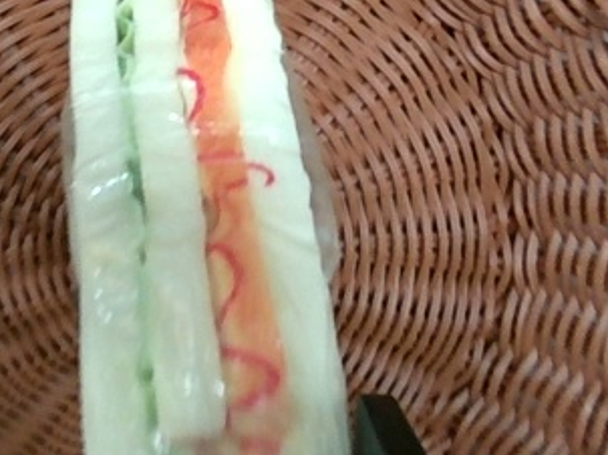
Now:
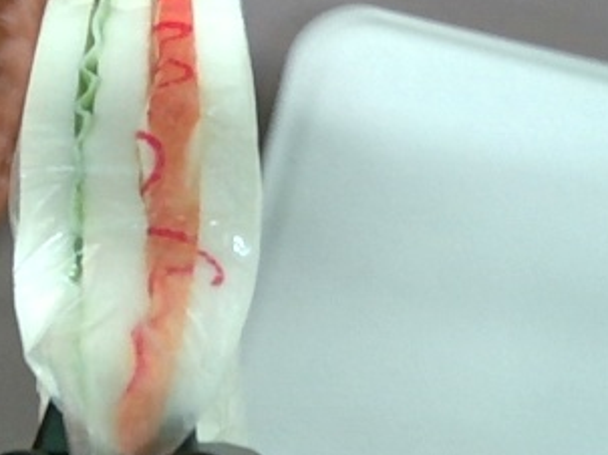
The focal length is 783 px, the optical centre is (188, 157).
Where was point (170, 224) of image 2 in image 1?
moved
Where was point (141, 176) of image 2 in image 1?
moved
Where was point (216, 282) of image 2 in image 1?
moved
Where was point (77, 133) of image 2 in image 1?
moved
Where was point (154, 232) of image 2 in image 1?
moved
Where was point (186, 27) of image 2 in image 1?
moved
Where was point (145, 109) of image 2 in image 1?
moved
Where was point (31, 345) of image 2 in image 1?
moved
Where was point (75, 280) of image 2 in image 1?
moved
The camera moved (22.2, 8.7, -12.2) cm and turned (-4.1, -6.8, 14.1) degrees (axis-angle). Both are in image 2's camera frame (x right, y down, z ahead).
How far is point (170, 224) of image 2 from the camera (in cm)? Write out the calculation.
In image 1: it moved, so can't triangulate
Depth by eye ~ 14.7 cm
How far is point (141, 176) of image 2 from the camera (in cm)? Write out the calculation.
In image 1: it moved, so can't triangulate
Depth by eye ~ 15.4 cm
